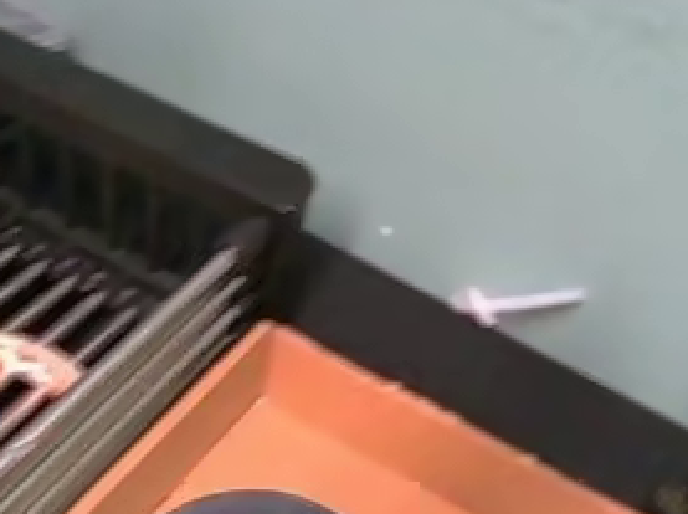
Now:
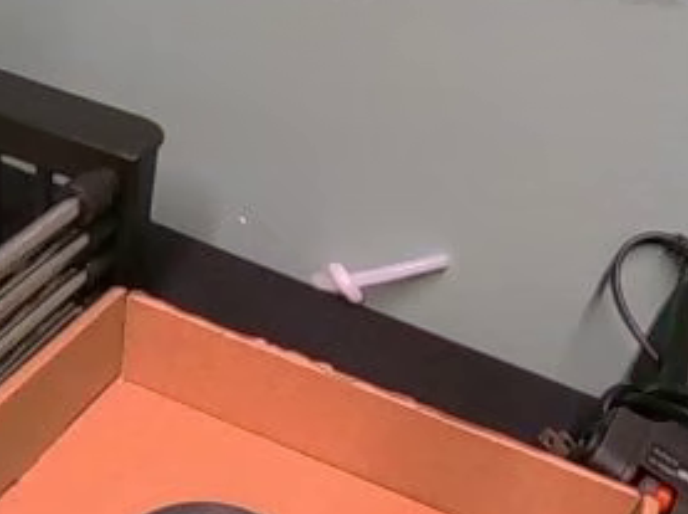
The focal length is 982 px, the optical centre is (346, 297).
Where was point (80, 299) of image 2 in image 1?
[232, 328]
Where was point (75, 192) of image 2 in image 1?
[234, 242]
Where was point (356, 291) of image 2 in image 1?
[490, 315]
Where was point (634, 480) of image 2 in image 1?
out of view
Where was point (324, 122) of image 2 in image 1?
[472, 155]
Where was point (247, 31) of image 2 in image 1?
[402, 61]
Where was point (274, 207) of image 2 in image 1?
[418, 226]
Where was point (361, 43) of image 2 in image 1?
[514, 85]
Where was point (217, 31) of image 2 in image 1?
[373, 58]
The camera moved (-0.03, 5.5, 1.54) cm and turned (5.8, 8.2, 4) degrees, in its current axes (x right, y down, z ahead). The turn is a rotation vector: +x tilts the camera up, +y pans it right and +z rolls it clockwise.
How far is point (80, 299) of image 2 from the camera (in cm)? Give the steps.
In image 1: (232, 328)
Lens distortion: small
Corrected for the turn = (232, 328) rotated by (-5.8, -8.2, -4) degrees = (91, 444)
Parallax in y = 444 − 299 = 145 px
Pixels from centre = 444 − 297 = 147 px
Depth = (focal length × move down − pixels from centre × move ahead) ÷ parallax = (982 × 5.5 − 147 × 1.54) ÷ 145 = (5401 − 226.38) ÷ 145 = 5174.62 ÷ 145 = 35.7 cm
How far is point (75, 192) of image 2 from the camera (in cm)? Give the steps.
In image 1: (234, 242)
Lens distortion: small
Corrected for the turn = (234, 242) rotated by (-5.8, -8.2, -4) degrees = (88, 355)
Parallax in y = 355 − 192 = 163 px
Pixels from centre = 355 − 297 = 58 px
Depth = (focal length × move down − pixels from centre × move ahead) ÷ parallax = (982 × 5.5 − 58 × 1.54) ÷ 163 = (5401 − 89.32) ÷ 163 = 5311.68 ÷ 163 = 32.6 cm
